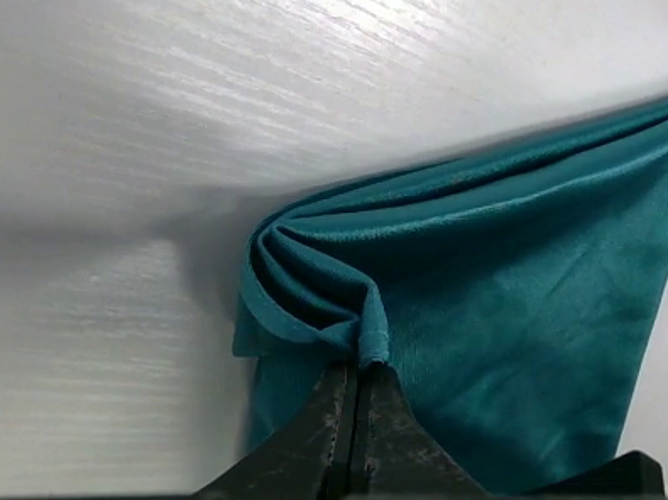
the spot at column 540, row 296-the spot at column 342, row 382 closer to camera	The spot at column 342, row 382.
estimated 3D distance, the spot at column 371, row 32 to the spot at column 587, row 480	6.3 inches.
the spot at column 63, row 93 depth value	5.4 inches.
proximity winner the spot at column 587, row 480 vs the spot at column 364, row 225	The spot at column 364, row 225.
